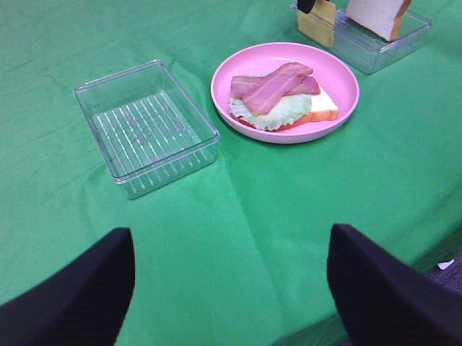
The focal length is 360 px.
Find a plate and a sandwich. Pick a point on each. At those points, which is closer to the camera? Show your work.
Plate: at (263, 58), depth ≈ 57.9 cm
Sandwich: at (284, 99), depth ≈ 49.9 cm
Depths: 49.9 < 57.9
Closer to the camera: sandwich
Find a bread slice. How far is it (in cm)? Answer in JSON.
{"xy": [380, 16], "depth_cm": 61.3}
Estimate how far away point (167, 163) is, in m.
0.414
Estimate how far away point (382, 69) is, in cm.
57.6
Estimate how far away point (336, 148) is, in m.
0.471
